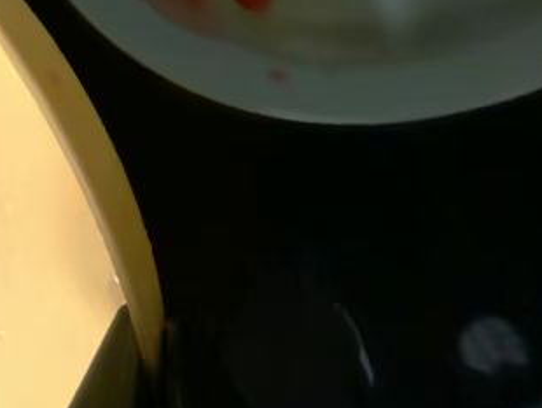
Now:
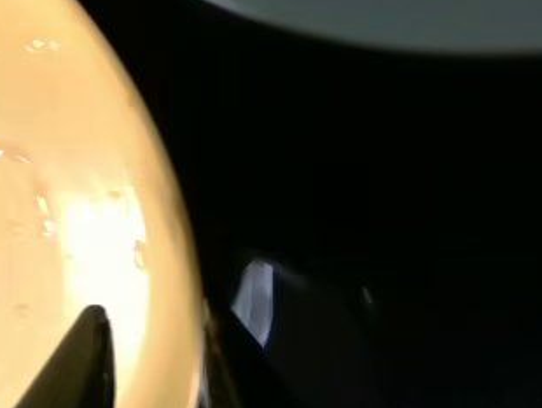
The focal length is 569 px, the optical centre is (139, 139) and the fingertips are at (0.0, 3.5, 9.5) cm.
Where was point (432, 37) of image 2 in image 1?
[312, 113]
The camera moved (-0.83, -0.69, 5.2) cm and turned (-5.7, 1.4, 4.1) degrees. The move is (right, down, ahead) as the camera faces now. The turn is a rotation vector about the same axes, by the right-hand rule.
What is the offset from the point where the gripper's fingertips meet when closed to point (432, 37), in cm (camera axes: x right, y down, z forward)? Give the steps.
In image 1: (312, 113)
Lens distortion: small
Without the rotation = (312, 113) rotated by (5.7, -1.4, -4.1) degrees = (294, 44)
Disparity in x = 294 − 432 = -138 px
Pixels from centre = 294 − 139 = 155 px
Depth = (focal length × move right − pixels from centre × move ahead) ÷ disparity = (569 × (-0.83) − 155 × 5.2) ÷ (-138) = (-472.27 − 806) ÷ (-138) = -1278.27 ÷ (-138) = 9.3 cm
Right of the camera = (x − centre x) × depth ÷ focal length = (432 − 139) × 9.3 ÷ 569 = 4.8 cm
Down from the camera = (y − centre y) × depth ÷ focal length = (37 − 139) × 9.3 ÷ 569 = -1.7 cm
Offset = (right, down, depth) − fingertips = (4.8, -1.7, 9.3) − (0.0, 3.5, 9.5) = (4.8, -5.2, -0.2) cm
Between the fingers? no
